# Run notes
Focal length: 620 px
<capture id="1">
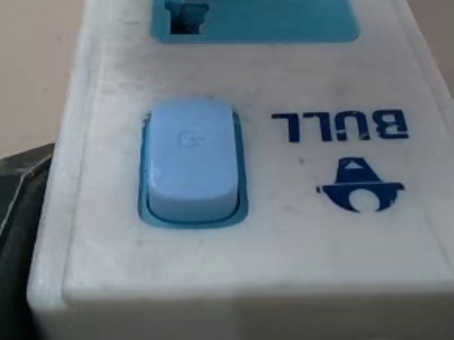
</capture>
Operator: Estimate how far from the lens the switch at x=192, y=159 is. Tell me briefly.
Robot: 7.0 cm or so.
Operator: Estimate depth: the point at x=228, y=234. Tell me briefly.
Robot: The camera is 6.8 cm from the point at x=228, y=234.
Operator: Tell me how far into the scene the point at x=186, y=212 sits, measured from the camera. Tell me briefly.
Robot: Close to 6.8 cm.
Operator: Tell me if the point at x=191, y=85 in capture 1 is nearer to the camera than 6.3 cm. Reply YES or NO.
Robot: NO
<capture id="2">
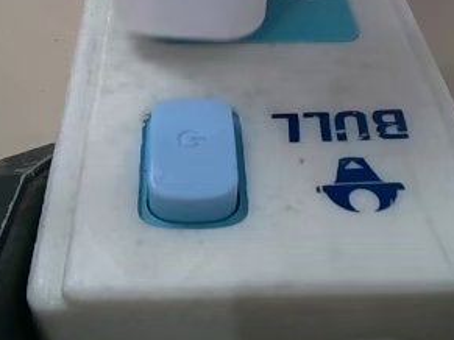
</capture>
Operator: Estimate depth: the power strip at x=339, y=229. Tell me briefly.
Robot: 6.9 cm, roughly.
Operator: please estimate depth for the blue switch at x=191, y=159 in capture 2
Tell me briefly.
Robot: I'd say 7.1 cm.
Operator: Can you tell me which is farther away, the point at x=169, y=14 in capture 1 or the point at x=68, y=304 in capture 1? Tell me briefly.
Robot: The point at x=169, y=14 in capture 1 is the more distant one.
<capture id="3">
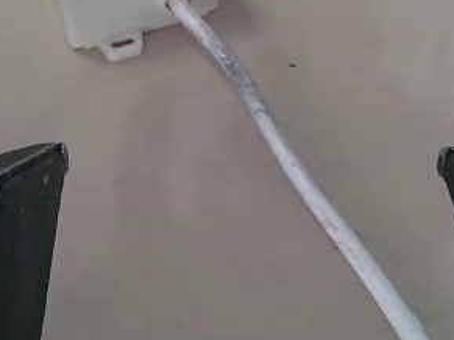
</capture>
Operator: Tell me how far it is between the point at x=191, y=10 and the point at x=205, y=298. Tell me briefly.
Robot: They're about 9.6 cm apart.
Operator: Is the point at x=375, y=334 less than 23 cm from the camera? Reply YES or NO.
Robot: YES
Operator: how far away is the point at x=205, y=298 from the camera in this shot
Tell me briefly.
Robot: It's roughly 17.6 cm from the lens.
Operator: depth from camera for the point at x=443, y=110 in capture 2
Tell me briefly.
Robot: Close to 8.2 cm.
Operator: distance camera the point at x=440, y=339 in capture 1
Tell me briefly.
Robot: Roughly 7.1 cm from the viewpoint.
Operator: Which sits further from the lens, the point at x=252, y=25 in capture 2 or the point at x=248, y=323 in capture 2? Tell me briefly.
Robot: The point at x=252, y=25 in capture 2 is deeper.
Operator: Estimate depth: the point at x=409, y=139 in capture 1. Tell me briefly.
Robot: Around 7.7 cm.
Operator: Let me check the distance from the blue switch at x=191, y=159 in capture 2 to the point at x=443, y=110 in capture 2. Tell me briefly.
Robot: 3.5 cm
